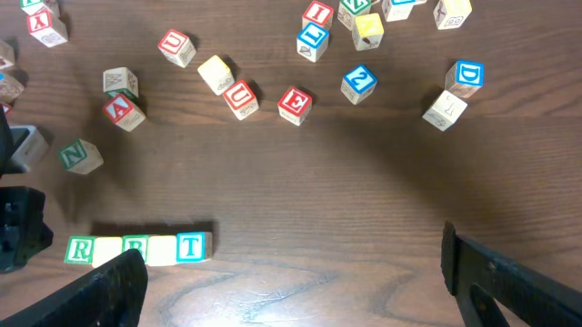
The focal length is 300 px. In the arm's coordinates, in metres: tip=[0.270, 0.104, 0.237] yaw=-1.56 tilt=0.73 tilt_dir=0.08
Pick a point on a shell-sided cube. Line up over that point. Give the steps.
Shell-sided cube: pixel (466, 75)
Spot straight below the gripper: (301, 257)
Error right in the picture ≈ 0.192 m
Error up in the picture ≈ 0.204 m
Picture right, in the arm's axes = (cos(yaw), sin(yaw)) = (cos(-1.56), sin(-1.56)) = (0.011, -1.000)
Picture up, in the arm's axes = (-sin(yaw), cos(yaw)) = (1.000, 0.011)
Move = error right × picture right + error up × picture up = 0.192 × (0.011, -1.000) + 0.204 × (1.000, 0.011) = (0.206, -0.190) m
Goal = tip + move = (0.270, 0.104) + (0.206, -0.190) = (0.476, -0.086) m
Distance to move = √(0.206² + (-0.190)²) = 0.280 m
Lined up to begin with (within 0.02 m)? 0.280 ≥ 0.02, so no
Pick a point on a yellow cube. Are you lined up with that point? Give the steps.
Yellow cube: pixel (107, 244)
Spot straight below the gripper: (301, 257)
Error right in the picture ≈ -0.206 m
Error up in the picture ≈ 0.010 m
Picture right, in the arm's axes = (cos(yaw), sin(yaw)) = (cos(-1.56), sin(-1.56)) = (0.011, -1.000)
Picture up, in the arm's axes = (-sin(yaw), cos(yaw)) = (1.000, 0.011)
Move = error right × picture right + error up × picture up = -0.206 × (0.011, -1.000) + 0.010 × (1.000, 0.011) = (0.008, 0.206) m
Goal = tip + move = (0.270, 0.104) + (0.008, 0.206) = (0.278, 0.310) m
Distance to move = √(0.008² + 0.206²) = 0.206 m
Lined up (within 0.02 m)? 0.206 ≥ 0.02, so no
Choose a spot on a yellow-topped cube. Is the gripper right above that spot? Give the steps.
Yellow-topped cube: pixel (366, 33)
Spot straight below the gripper: (301, 257)
Error right in the picture ≈ 0.082 m
Error up in the picture ≈ 0.265 m
Picture right, in the arm's axes = (cos(yaw), sin(yaw)) = (cos(-1.56), sin(-1.56)) = (0.011, -1.000)
Picture up, in the arm's axes = (-sin(yaw), cos(yaw)) = (1.000, 0.011)
Move = error right × picture right + error up × picture up = 0.082 × (0.011, -1.000) + 0.265 × (1.000, 0.011) = (0.266, -0.079) m
Goal = tip + move = (0.270, 0.104) + (0.266, -0.079) = (0.536, 0.025) m
Distance to move = √(0.266² + (-0.079)²) = 0.277 m
Lined up (within 0.02 m)? 0.277 ≥ 0.02, so no
